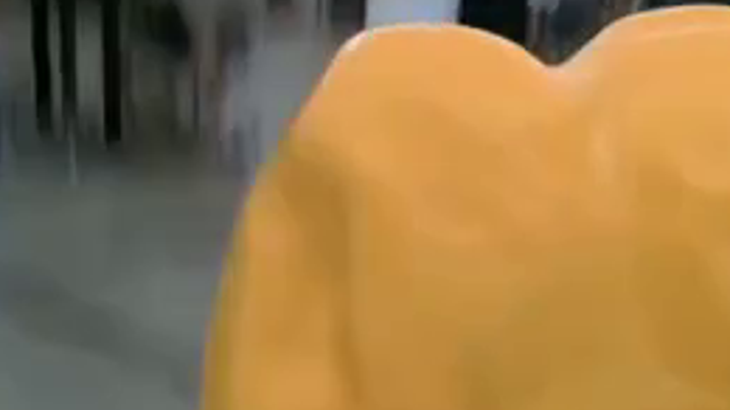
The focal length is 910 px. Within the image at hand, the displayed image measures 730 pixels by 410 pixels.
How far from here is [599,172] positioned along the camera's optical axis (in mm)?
69

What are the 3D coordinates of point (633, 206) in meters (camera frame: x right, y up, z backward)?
(0.020, 0.000, -0.067)

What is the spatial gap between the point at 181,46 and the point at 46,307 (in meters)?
1.739

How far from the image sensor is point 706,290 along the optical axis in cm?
6.4

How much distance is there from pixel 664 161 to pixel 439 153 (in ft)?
0.057

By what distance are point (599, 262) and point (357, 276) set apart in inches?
0.72

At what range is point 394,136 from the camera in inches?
2.93

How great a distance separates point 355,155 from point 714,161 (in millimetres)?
28

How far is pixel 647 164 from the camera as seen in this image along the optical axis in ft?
0.223

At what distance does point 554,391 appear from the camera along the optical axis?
6.4 centimetres

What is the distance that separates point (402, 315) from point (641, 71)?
28mm

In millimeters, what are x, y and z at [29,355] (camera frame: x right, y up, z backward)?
(-930, -429, -2723)

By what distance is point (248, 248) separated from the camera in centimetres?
7.8

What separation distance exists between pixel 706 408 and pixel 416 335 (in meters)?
0.021

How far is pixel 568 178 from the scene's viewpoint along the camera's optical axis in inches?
2.74

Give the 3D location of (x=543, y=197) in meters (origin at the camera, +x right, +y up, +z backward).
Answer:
(0.014, 0.001, -0.069)

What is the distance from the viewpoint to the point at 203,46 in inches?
173.49

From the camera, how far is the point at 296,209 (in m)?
0.076
